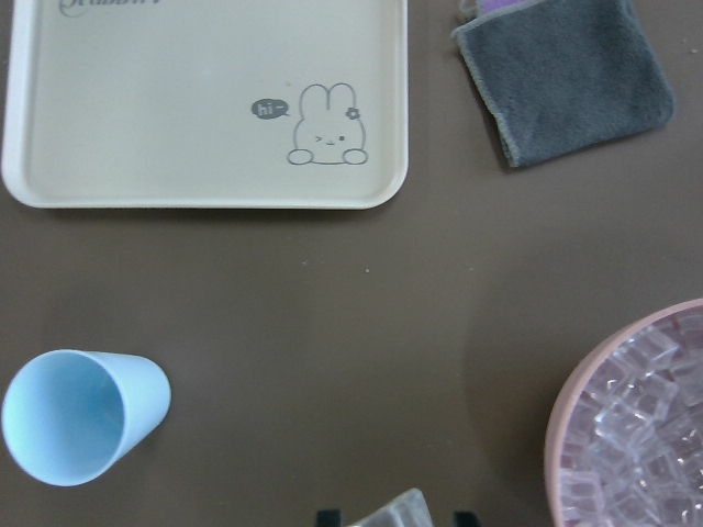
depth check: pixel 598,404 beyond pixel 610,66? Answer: Nope
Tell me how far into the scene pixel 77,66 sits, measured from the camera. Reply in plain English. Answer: Roughly 401 millimetres from the viewpoint.
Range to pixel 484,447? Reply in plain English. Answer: That's 353 millimetres.
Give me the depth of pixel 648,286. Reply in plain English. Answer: 357 millimetres from the camera.
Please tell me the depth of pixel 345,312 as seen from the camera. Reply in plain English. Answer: Depth: 369 millimetres.
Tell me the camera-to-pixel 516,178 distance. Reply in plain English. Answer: Its depth is about 371 millimetres.
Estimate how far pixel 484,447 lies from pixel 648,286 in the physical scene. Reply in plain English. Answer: Estimated: 162 millimetres.
